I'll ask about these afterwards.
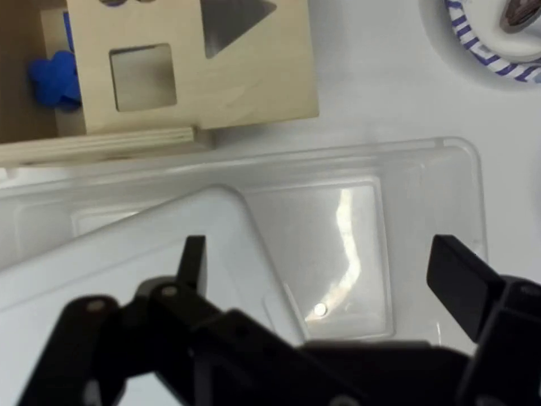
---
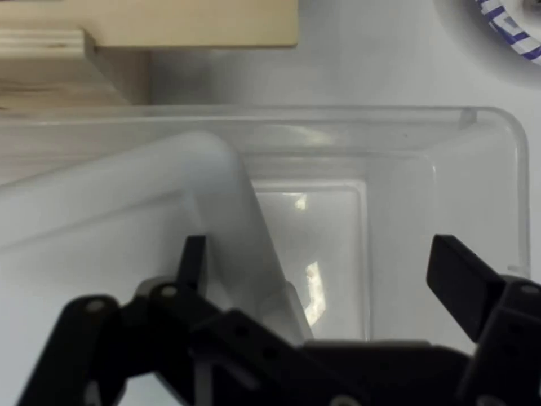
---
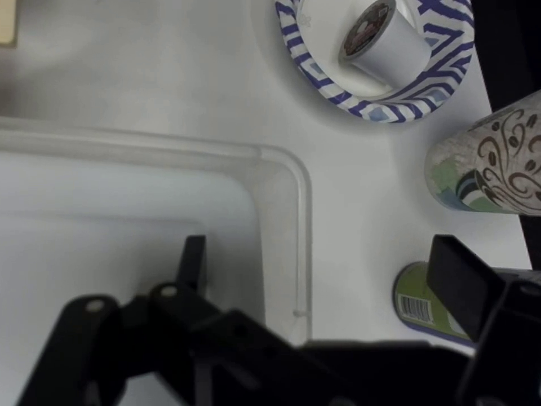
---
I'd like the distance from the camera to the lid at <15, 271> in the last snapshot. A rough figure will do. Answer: The lid at <15, 271> in the last snapshot appears at a camera distance of 14 centimetres.
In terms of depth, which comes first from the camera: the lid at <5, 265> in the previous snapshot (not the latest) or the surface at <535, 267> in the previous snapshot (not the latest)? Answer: Looking at the lid at <5, 265> in the previous snapshot (not the latest) and the surface at <535, 267> in the previous snapshot (not the latest), the camera sits closer to the lid at <5, 265> in the previous snapshot (not the latest).
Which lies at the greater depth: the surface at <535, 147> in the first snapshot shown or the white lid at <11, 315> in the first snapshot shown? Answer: Comparing how far the surface at <535, 147> in the first snapshot shown and the white lid at <11, 315> in the first snapshot shown are from the camera, the farther is the surface at <535, 147> in the first snapshot shown.
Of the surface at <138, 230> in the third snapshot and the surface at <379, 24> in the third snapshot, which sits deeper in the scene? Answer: Comparing how far the surface at <138, 230> in the third snapshot and the surface at <379, 24> in the third snapshot are from the camera, the farther is the surface at <379, 24> in the third snapshot.
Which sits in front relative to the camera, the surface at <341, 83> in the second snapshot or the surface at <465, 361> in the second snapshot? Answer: Depth-wise, of the surface at <341, 83> in the second snapshot and the surface at <465, 361> in the second snapshot, the nearer is the surface at <465, 361> in the second snapshot.
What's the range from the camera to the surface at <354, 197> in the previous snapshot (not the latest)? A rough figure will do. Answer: The distance between the lens and the surface at <354, 197> in the previous snapshot (not the latest) is 29 centimetres.
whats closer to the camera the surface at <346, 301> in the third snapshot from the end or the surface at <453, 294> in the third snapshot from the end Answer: The surface at <346, 301> in the third snapshot from the end and the surface at <453, 294> in the third snapshot from the end differ in depth, and the closer of them is the surface at <453, 294> in the third snapshot from the end.
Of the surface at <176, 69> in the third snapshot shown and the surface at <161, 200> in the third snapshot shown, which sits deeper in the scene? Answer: As for the surface at <176, 69> in the third snapshot shown and the surface at <161, 200> in the third snapshot shown, the farther away is the surface at <176, 69> in the third snapshot shown.
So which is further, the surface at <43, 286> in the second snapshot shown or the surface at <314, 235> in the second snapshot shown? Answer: Comparing the surface at <314, 235> in the second snapshot shown and the surface at <43, 286> in the second snapshot shown, the more distant object is the surface at <314, 235> in the second snapshot shown.
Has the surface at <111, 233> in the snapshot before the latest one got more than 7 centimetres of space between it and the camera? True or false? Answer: true
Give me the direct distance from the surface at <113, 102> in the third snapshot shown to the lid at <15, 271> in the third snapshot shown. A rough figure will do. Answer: The Euclidean distance from the surface at <113, 102> in the third snapshot shown to the lid at <15, 271> in the third snapshot shown measures 15 centimetres.
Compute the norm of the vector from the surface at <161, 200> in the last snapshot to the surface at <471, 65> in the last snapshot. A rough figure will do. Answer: Going straight from the surface at <161, 200> in the last snapshot to the surface at <471, 65> in the last snapshot covers 31 centimetres.
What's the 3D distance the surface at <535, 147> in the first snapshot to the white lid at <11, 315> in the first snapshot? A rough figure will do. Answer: The direct distance between the surface at <535, 147> in the first snapshot and the white lid at <11, 315> in the first snapshot works out to 43 centimetres.
